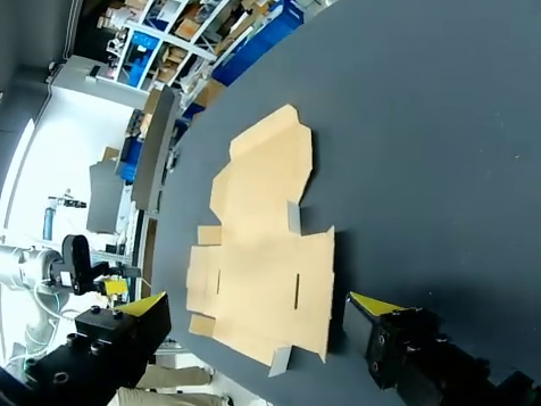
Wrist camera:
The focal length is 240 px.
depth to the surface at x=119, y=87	288 cm
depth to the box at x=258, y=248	36 cm
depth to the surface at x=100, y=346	5 cm
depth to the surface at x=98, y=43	242 cm
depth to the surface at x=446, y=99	18 cm
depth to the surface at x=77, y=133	260 cm
